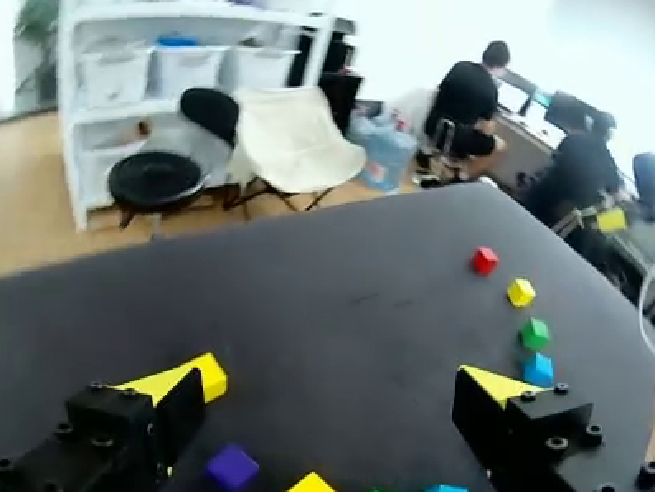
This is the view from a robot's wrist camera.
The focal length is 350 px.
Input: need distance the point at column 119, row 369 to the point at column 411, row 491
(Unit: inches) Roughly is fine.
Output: 12 in.
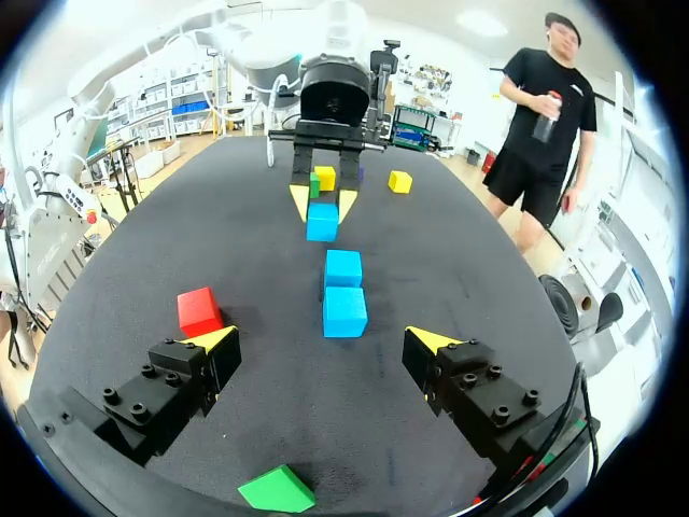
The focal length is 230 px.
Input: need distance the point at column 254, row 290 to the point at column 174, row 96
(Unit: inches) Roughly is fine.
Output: 204 in.
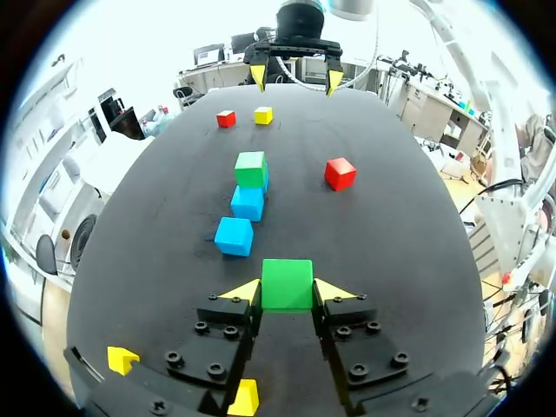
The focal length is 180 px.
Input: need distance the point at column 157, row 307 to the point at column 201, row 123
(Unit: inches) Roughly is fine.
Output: 16 in.
